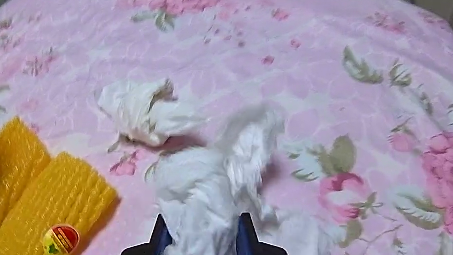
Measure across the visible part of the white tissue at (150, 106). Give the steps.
True span ≈ 4.2 cm
Endpoints: (119, 131), (173, 89)
Span in the image = √((173 − 119)² + (131 − 89)²) = 68 px
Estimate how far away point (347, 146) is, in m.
0.160
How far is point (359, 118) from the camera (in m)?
0.172
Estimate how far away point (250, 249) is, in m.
0.094
